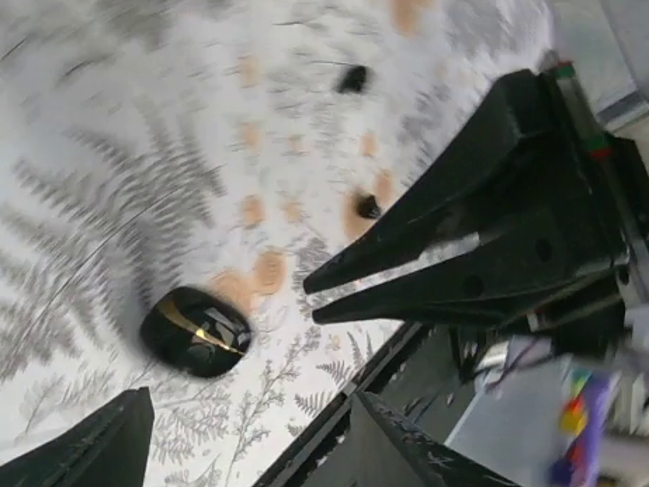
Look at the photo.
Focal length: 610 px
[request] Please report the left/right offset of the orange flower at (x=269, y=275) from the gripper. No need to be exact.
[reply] 1 centimeter to the right
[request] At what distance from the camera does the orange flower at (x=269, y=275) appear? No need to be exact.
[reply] 37 centimeters
